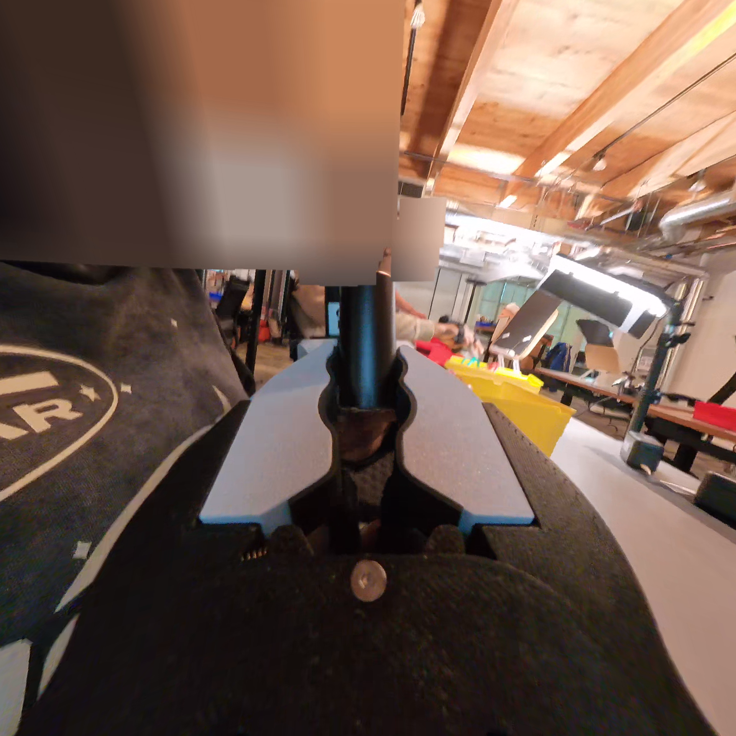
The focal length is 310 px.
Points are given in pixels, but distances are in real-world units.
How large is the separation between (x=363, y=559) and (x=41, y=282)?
212mm

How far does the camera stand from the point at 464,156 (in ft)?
14.518

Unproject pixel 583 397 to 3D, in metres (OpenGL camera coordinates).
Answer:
(1.774, -0.242, -2.546)

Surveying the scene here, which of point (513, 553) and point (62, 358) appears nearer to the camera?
point (513, 553)

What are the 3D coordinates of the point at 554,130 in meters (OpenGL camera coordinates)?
(2.183, 2.770, -3.608)

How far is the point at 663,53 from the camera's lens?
2.199m

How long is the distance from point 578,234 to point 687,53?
2.754 meters

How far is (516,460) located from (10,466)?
180mm

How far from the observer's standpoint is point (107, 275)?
20.0cm

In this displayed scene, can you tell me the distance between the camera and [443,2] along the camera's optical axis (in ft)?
8.094

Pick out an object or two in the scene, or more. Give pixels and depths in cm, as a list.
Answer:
- table (637, 538): 36.9 cm
- yellow bin (518, 402): 49.7 cm

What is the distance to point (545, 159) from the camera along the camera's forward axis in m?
3.746

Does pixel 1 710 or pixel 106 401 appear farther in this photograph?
pixel 106 401

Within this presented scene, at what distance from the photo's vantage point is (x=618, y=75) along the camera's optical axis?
104.89 inches

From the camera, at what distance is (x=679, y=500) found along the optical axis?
0.513 m

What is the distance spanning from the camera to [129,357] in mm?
199

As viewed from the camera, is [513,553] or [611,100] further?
[611,100]

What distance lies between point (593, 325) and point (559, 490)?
3106 millimetres
